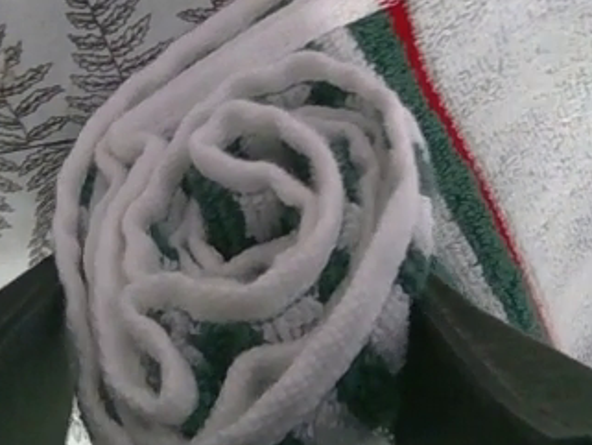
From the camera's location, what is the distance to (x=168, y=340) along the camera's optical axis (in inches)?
4.22

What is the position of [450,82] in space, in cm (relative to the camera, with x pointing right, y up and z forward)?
(3.0, 2.8, 15.6)

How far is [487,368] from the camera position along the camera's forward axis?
0.091 meters

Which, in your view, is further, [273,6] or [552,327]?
[552,327]

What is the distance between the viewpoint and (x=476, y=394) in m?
0.086

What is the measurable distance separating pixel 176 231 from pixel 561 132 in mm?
107

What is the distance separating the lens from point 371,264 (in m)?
0.107

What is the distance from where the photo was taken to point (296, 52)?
0.125 metres

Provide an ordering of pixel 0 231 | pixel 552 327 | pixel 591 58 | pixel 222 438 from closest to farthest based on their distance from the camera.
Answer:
pixel 222 438 → pixel 0 231 → pixel 591 58 → pixel 552 327

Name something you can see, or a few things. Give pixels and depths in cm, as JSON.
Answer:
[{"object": "green-and-white striped terry towel", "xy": [253, 264], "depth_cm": 11.3}]

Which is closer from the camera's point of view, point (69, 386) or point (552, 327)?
point (69, 386)

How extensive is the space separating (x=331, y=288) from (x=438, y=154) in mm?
60

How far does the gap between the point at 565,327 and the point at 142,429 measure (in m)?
0.166

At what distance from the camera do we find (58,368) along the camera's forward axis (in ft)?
0.398

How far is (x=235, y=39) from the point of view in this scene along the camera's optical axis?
0.130 metres

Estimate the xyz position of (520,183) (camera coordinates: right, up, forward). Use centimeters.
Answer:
(5.2, 0.9, 18.6)

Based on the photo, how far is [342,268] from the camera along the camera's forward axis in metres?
0.109

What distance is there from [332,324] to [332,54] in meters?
0.049
